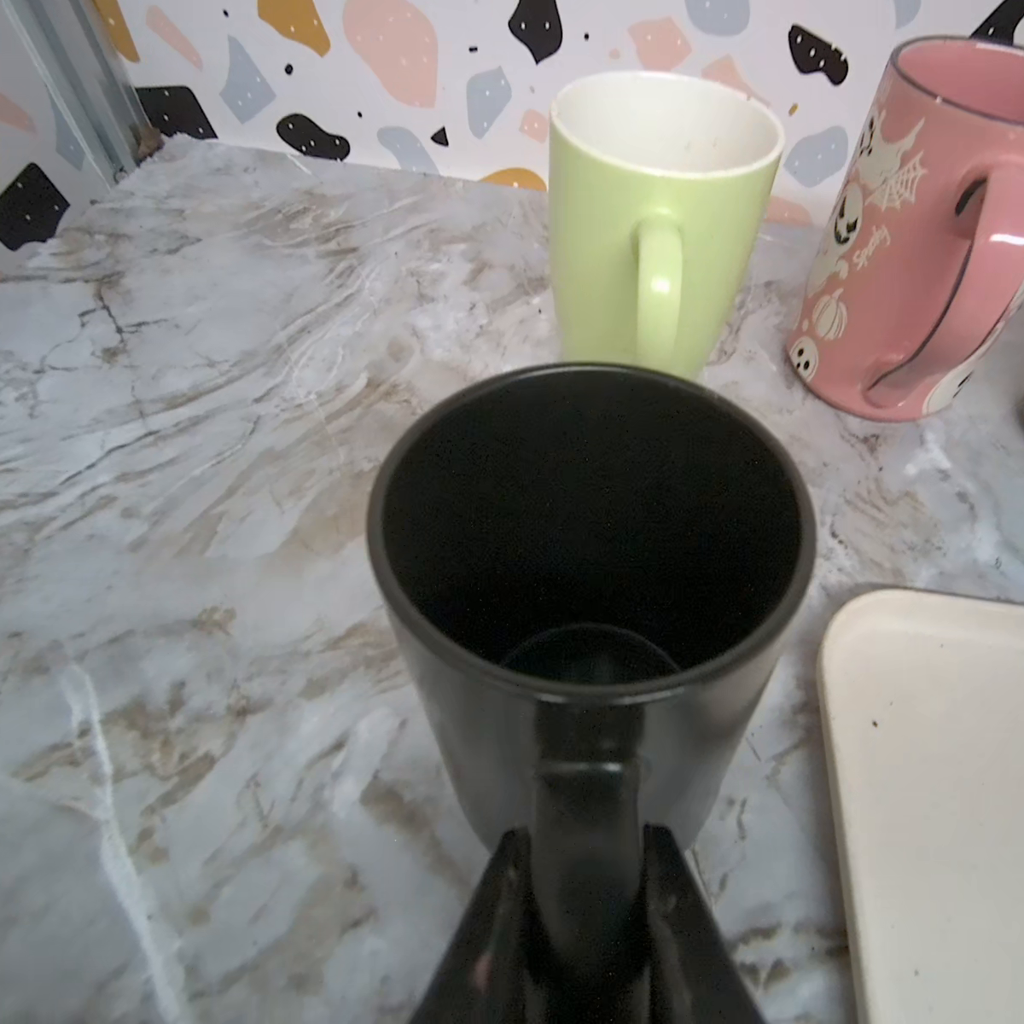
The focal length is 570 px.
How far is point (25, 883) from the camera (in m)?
0.15
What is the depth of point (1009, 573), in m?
0.23
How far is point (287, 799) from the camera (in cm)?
16.5
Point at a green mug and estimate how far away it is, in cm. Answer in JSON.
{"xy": [667, 147], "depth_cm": 23.1}
